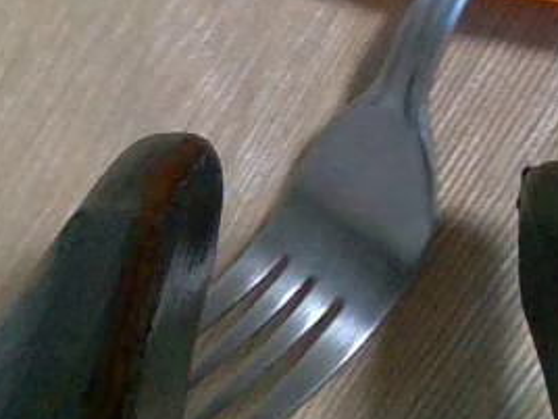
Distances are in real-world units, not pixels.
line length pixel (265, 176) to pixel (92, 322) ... 8 cm.
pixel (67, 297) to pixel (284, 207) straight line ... 7 cm.
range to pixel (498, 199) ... 12 cm.
